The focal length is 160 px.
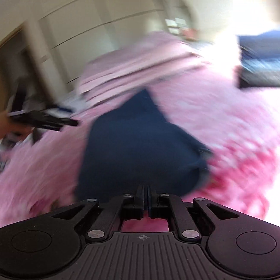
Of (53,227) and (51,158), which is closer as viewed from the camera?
(53,227)

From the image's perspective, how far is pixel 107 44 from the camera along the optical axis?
1.944 m

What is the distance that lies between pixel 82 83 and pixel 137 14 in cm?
174.5

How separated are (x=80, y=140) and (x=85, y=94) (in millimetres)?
459

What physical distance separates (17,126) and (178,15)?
7.360ft

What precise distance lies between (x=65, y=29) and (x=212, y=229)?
2519mm

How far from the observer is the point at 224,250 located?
0.042 metres

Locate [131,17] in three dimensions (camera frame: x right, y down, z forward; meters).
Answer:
(-0.122, -1.730, 1.796)

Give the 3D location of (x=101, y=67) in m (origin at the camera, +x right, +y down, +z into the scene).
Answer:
(-0.228, -0.430, 0.876)

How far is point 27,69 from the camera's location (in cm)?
216.2

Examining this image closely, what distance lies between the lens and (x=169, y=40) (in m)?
0.743

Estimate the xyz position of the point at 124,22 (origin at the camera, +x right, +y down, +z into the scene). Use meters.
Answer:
(-0.219, -1.653, 1.820)

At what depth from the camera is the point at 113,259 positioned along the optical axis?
0.137 feet

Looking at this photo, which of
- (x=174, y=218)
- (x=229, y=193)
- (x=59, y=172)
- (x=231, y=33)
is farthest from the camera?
(x=231, y=33)

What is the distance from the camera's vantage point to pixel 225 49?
0.839 meters

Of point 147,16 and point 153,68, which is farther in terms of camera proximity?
point 147,16

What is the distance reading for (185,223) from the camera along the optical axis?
6.2 centimetres

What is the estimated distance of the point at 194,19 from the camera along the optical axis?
54.84 inches

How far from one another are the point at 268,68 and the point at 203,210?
0.499m

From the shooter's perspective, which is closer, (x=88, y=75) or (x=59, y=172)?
(x=59, y=172)

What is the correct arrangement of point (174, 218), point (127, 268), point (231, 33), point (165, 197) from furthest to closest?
point (231, 33) > point (165, 197) > point (174, 218) > point (127, 268)

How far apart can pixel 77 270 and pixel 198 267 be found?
0.038m

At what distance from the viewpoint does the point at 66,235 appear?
52 mm
